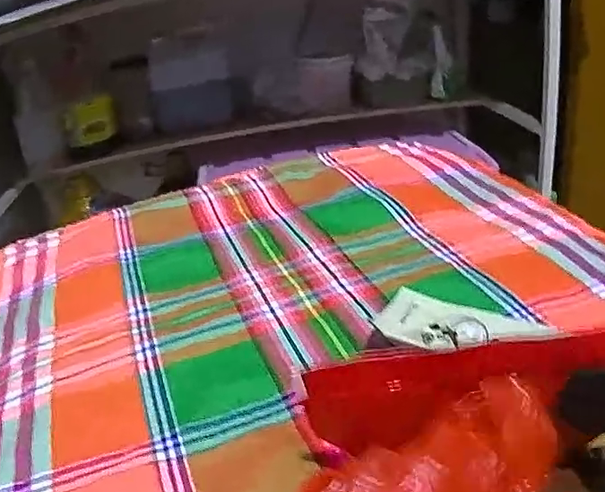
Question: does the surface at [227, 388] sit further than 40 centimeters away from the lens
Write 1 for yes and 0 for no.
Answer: 0

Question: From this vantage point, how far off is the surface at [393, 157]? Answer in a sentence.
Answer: In this image, the depth of the surface at [393, 157] is roughly 42.1 centimeters.

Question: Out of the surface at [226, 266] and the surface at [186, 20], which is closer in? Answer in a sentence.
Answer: In the comparison between the surface at [226, 266] and the surface at [186, 20], the closer to the camera is the surface at [226, 266].

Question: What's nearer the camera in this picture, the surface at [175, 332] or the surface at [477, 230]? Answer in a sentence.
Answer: In this photo, of the surface at [175, 332] and the surface at [477, 230], the one closer to the camera is the surface at [175, 332].

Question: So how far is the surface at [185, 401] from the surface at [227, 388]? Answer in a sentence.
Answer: From the surface at [185, 401] to the surface at [227, 388] it is 1.8 centimeters.

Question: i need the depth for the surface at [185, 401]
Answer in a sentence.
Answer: The distance between the lens and the surface at [185, 401] is 21.0 centimeters.

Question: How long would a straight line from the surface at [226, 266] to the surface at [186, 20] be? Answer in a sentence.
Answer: The surface at [226, 266] and the surface at [186, 20] sit about 94.6 centimeters from each other.

